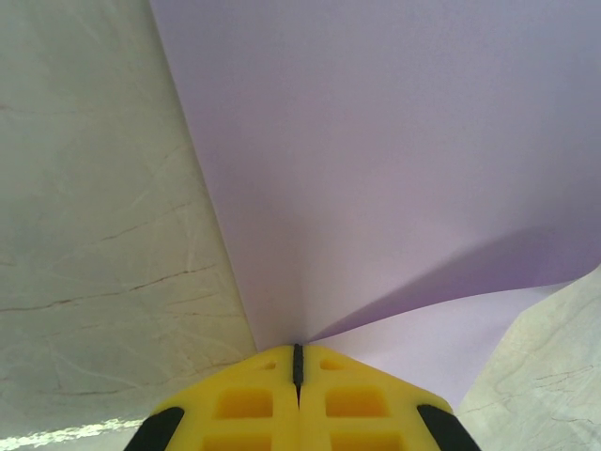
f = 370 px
Input: Could you check which is nearer to the camera, the sheet at pixel column 394, row 141 or point column 100, row 79?
Output: Point column 100, row 79, by the look of it.
Input: What distance separates the sheet at pixel column 394, row 141 from point column 100, row 79 in centimetres?
Output: About 5.5 cm apart.
Input: If I drew a straight line from point column 539, row 127 to point column 286, row 114, how long would it be in centimetres?
Output: Just about 6.3 cm.
Input: In this picture, how far from the camera is point column 218, row 112 in centimetres?
Output: The camera is 6.4 cm from point column 218, row 112.
Input: Who's closer to the camera, point column 286, row 114 or point column 588, row 149?
Output: Point column 286, row 114 is in front.
